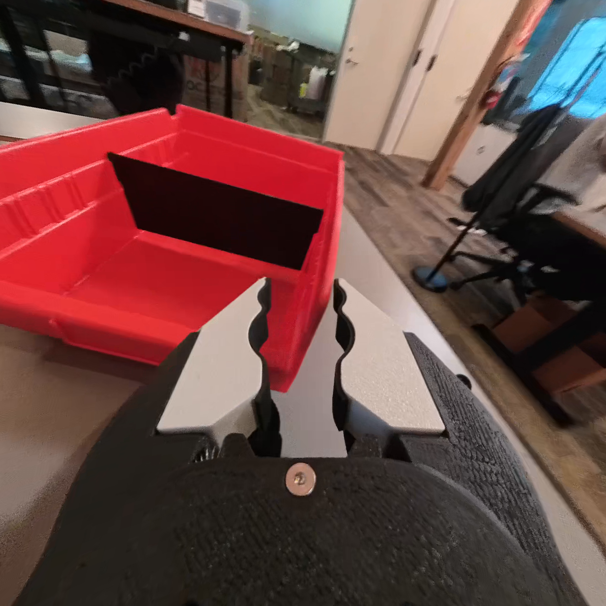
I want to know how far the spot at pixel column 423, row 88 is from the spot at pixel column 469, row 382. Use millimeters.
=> 4729 millimeters
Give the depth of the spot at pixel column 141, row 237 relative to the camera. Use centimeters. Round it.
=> 27 centimeters
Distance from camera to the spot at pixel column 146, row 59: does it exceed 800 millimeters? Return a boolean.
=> true
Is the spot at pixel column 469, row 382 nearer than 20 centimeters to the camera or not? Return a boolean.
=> false
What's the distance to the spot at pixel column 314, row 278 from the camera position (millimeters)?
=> 157 millimeters
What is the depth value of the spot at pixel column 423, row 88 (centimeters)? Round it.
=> 352 centimeters
